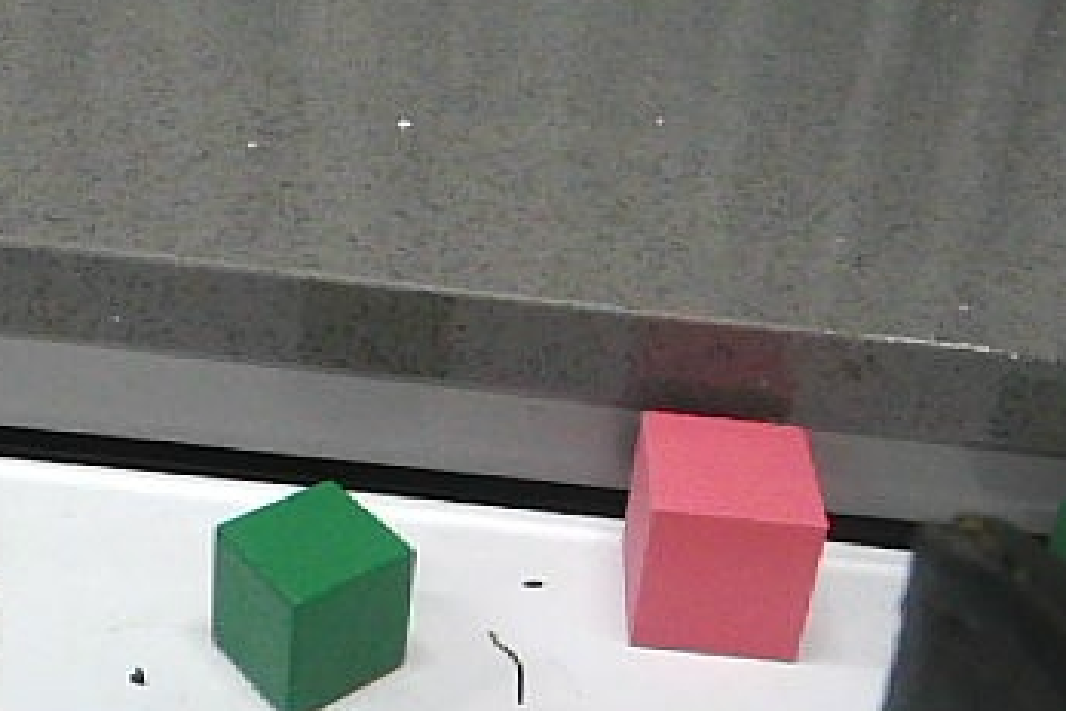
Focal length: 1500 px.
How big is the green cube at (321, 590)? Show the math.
True size ≈ 7.5 cm
Edge pixels: (216, 643), (408, 547)
Size in pixels = √((408 - 216)² + (643 - 547)²) = 215 px
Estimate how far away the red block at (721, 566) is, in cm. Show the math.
True size ≈ 8.2 cm
Edge pixels: (712, 652), (737, 421)
Size in pixels = √((737 - 712)² + (652 - 421)²) = 232 px
Depth = focal length · true size / size in pixels = 1500 · 8.2 / 232 = 53.0 cm
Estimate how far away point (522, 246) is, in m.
0.592
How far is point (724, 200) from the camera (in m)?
0.648
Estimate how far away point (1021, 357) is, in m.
0.550
